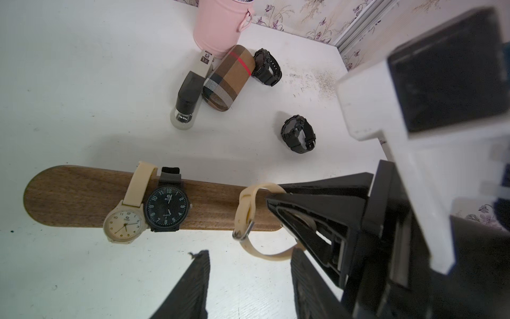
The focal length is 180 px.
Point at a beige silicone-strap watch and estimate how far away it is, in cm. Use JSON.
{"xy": [245, 214], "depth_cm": 12.4}
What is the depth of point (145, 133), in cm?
27.4
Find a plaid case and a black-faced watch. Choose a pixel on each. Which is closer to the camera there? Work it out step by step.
Plaid case: pixel (224, 85), depth ~ 32.3 cm
Black-faced watch: pixel (167, 207), depth ~ 17.4 cm
Comparison: 17.4 < 32.3
Answer: black-faced watch
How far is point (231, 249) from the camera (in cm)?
27.2
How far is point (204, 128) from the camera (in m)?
0.319
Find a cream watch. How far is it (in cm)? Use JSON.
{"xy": [124, 224], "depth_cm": 15.9}
